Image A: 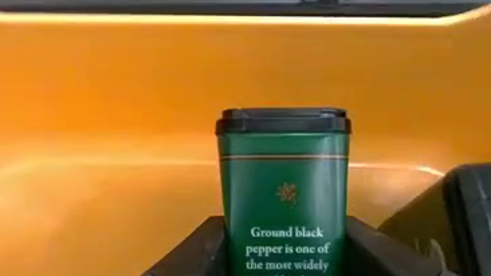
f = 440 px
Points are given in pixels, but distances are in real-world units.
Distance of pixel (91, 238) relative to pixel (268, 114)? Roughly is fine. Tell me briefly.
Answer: About 13 centimeters, straight-line.
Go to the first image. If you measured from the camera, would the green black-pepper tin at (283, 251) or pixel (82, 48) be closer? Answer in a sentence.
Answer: The green black-pepper tin at (283, 251) is closest.
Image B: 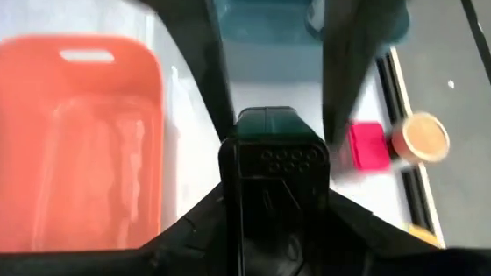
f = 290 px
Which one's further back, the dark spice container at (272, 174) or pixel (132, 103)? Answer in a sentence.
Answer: I'd go with pixel (132, 103).
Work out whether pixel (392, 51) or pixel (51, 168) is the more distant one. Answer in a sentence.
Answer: The farther one is pixel (392, 51).
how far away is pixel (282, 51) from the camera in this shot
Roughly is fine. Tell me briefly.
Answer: Roughly 35 centimeters from the viewpoint.
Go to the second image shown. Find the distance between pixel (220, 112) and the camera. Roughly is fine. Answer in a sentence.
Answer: Pixel (220, 112) sits about 11 centimeters away.
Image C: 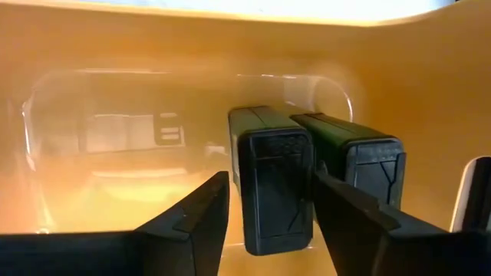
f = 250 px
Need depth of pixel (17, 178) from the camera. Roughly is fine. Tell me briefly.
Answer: Somewhere near 16 centimeters.
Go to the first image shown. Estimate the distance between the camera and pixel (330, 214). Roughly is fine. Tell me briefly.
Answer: 9 centimeters.
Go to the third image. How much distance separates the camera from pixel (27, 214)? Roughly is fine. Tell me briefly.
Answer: 17 centimeters.
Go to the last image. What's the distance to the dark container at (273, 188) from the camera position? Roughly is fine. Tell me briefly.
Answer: Maybe 10 centimeters.
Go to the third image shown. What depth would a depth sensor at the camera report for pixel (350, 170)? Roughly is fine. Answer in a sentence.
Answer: That's 11 centimeters.
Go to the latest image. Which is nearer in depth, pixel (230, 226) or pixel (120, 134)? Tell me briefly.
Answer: Going with pixel (120, 134).
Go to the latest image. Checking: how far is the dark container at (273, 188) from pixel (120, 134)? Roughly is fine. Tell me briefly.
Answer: approx 12 centimeters
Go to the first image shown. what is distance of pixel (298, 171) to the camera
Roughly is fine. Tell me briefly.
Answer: Estimated at 9 centimeters.
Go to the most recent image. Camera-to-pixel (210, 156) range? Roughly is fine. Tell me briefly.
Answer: Roughly 18 centimeters.
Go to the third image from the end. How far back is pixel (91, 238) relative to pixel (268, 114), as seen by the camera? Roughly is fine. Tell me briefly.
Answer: Roughly 9 centimeters farther from the camera.
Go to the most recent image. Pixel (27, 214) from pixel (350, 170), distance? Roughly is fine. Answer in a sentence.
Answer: My estimate is 21 centimeters.
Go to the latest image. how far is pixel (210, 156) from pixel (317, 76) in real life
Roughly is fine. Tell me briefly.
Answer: Estimated: 10 centimeters.
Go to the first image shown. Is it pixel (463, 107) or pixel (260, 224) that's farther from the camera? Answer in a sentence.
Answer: Pixel (463, 107) is the farther one.
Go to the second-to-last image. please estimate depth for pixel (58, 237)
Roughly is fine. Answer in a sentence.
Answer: Its depth is about 35 centimeters.
